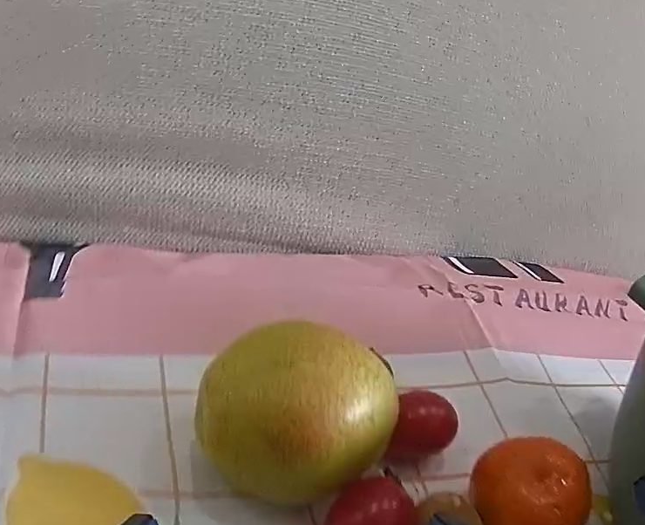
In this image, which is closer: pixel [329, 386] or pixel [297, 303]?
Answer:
Pixel [329, 386] is closer.
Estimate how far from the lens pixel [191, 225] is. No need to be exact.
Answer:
Roughly 0.36 m from the viewpoint.
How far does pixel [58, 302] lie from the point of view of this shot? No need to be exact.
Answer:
The depth is 0.28 m.
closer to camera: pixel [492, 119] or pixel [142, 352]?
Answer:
Pixel [142, 352] is nearer.
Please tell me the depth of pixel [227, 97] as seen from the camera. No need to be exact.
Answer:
It's 0.34 m away.
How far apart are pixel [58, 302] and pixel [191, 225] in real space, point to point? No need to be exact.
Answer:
Around 0.10 m, point to point.
